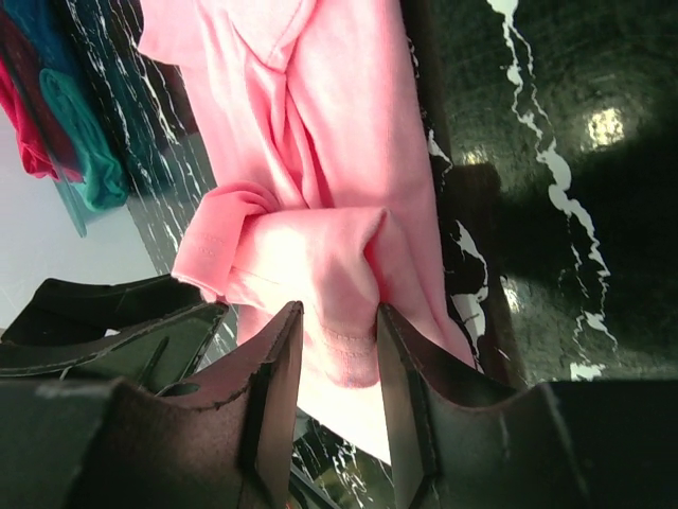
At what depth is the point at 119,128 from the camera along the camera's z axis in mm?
502

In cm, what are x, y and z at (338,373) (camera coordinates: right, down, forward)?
(-0.2, 4.3, 15.4)

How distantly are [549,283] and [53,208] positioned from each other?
0.78 m

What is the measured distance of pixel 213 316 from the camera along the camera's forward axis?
0.799ft

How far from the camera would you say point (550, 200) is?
0.11 m

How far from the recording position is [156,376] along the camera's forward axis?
0.24m

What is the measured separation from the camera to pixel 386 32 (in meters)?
0.12

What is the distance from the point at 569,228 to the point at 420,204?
0.150ft

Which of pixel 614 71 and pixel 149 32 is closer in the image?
pixel 614 71

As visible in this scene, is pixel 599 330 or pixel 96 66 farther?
pixel 96 66

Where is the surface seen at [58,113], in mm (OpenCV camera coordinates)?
(-346, -176, 498)

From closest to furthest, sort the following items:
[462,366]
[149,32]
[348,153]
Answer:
[462,366] < [348,153] < [149,32]

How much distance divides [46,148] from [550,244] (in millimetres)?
555

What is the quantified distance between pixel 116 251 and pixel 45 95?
12.23 inches

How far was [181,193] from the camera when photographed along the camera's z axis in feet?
1.30

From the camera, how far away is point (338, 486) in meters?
0.38

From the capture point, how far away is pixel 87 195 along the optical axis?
544 millimetres

